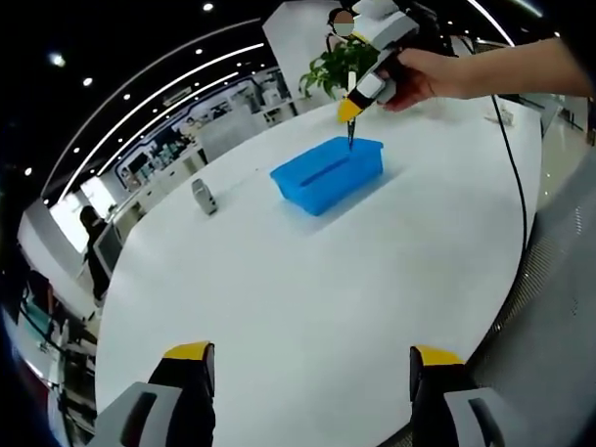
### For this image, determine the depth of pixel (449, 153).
Approximately 12.4 inches.

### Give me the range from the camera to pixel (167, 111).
Roughly 147.7 inches.

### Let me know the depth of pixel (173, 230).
Estimated at 20.0 inches.

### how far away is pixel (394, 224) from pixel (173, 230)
My estimate is 21.4 inches.

